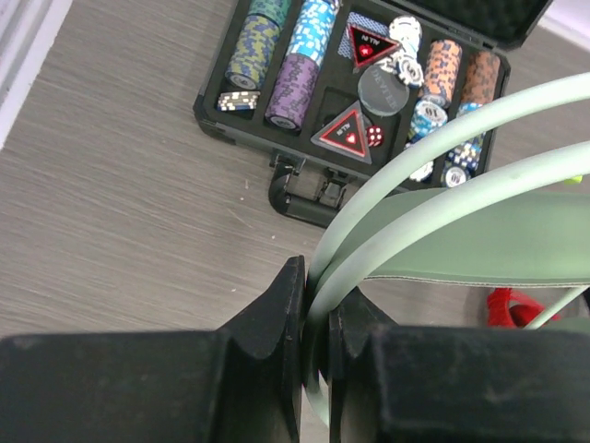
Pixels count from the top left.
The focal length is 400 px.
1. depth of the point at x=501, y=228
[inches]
4 inches
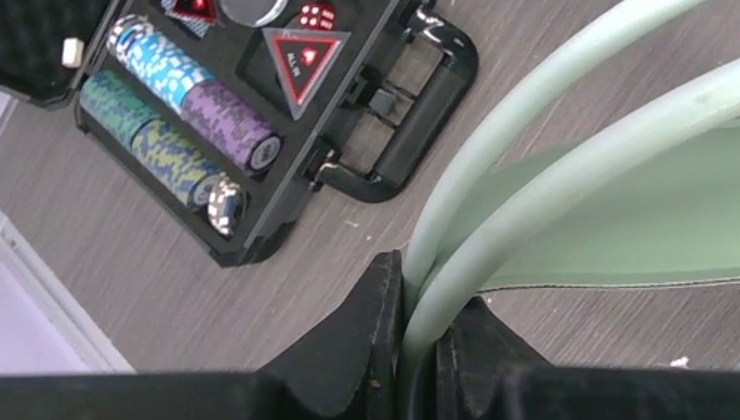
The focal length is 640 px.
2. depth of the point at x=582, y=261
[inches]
4 inches
